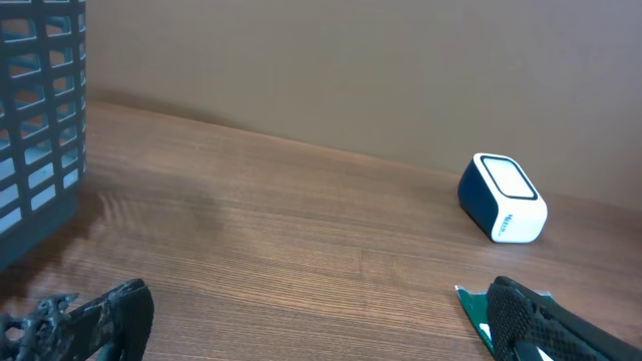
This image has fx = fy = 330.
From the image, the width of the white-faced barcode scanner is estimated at 14 centimeters.
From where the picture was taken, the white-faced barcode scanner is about 44 centimeters away.
